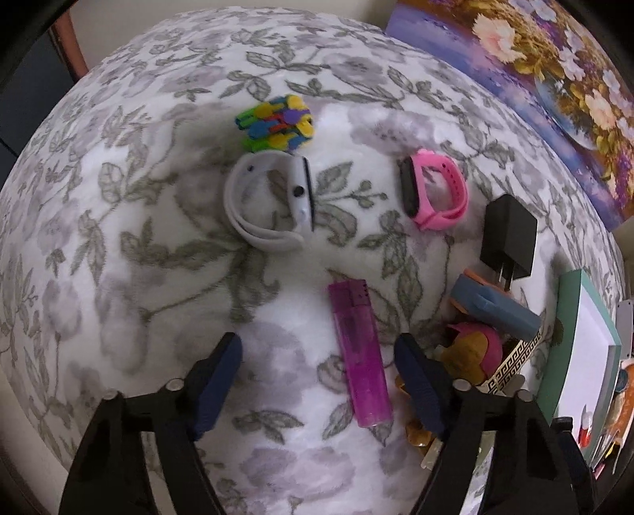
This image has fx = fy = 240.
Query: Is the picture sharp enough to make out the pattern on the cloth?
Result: Yes, the leaves and flowers on the cloth are clear enough to make out, though the image is a little soft.
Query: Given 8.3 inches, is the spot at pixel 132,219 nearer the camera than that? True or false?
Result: true
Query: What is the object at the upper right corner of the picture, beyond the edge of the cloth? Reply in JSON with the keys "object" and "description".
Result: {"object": "colorful floral picture", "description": "a surface showing pale flowers and golden leaves against purple and blue"}
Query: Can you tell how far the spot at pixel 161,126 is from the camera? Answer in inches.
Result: That's 5.5 inches.
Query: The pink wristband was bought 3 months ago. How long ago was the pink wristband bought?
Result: 3 months ago
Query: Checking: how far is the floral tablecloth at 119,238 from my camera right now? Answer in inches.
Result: 4.9 inches or so.
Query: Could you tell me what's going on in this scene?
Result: A two-fingered black gripper reaches over a surface covered with a white and grey floral cloth. Two wristbands, a purple lighter and a small multicolored object lie in the open, while a black adapter-like block, a green-edged tray and assorted small items are crowded on the right. A colorful flower picture sits beyond the cloth at the top right.
